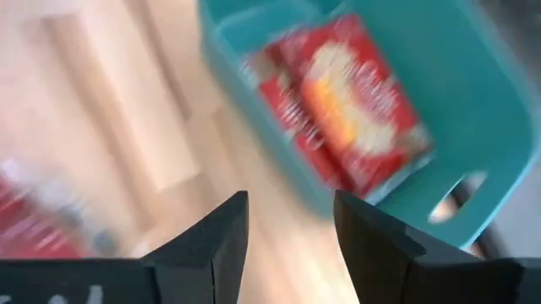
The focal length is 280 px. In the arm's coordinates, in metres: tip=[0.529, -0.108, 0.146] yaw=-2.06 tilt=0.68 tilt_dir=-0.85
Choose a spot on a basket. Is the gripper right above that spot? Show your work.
Basket: pixel (473, 101)
Spot straight below the gripper: (234, 216)
Gap right in the picture ≈ 0.201 m
Gap up in the picture ≈ 0.100 m
Picture right, in the arm's axes = (cos(yaw), sin(yaw)) = (cos(-2.06), sin(-2.06)) = (-0.470, -0.883)
Picture up, in the arm's axes = (-sin(yaw), cos(yaw)) = (0.883, -0.470)
Move = gap right × picture right + gap up × picture up = 0.201 × (-0.470, -0.883) + 0.100 × (0.883, -0.470) = (-0.006, -0.224) m
Target = tip + move = (0.529, -0.108) + (-0.006, -0.224) = (0.523, -0.332) m
Length of the move = √((-0.006)² + (-0.224)²) = 0.224 m
Lined up (within 0.02 m)? 0.224 ≥ 0.02, so no
